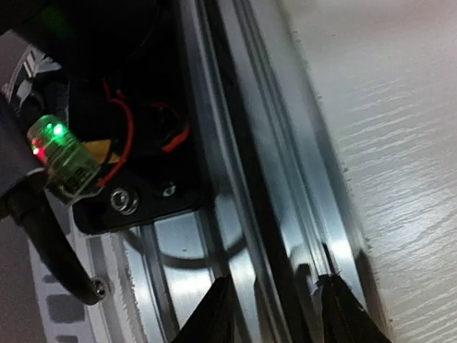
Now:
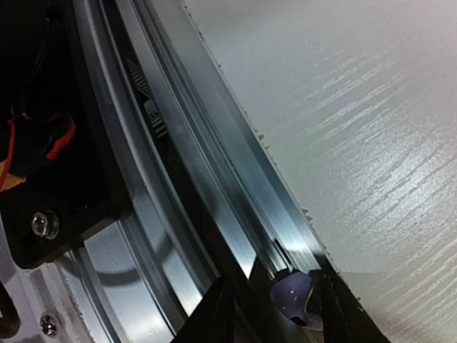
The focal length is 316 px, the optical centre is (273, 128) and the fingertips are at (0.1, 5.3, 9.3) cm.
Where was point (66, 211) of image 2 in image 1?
[147, 192]
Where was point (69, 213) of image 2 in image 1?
[151, 194]
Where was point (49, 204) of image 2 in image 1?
[129, 182]
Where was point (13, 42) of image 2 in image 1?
[124, 22]
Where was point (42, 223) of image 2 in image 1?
[123, 199]
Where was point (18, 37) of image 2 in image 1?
[129, 19]
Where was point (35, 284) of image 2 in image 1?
[90, 248]
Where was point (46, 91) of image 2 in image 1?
[143, 75]
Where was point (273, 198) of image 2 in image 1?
[334, 217]
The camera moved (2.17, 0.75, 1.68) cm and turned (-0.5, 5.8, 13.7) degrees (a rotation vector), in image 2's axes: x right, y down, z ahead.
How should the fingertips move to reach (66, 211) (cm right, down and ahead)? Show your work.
In image 1: (147, 192)
Lens distortion: too large to triangulate
Depth ≈ 10.0 cm
Right of the camera ≈ -8.0 cm
Down from the camera ≈ 3.2 cm
Offset = (right, down, depth) - fingertips = (-8.0, 3.2, 10.0) - (0.1, 5.3, 9.3) = (-8.1, -2.1, 0.7) cm
Between the fingers? no
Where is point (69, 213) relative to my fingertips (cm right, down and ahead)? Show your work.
In image 1: (151, 194)
Lens distortion: too large to triangulate
Depth ≈ 10.0 cm
Right of the camera ≈ -7.8 cm
Down from the camera ≈ 3.2 cm
Offset = (right, down, depth) - fingertips = (-7.8, 3.2, 10.0) - (0.1, 5.3, 9.3) = (-7.9, -2.1, 0.7) cm
Between the fingers? no
